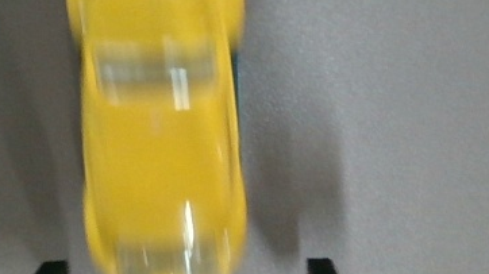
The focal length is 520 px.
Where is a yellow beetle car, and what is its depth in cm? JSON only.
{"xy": [157, 112], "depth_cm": 11.9}
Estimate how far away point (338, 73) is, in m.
0.16
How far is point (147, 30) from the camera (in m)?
0.12
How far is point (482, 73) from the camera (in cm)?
16.4
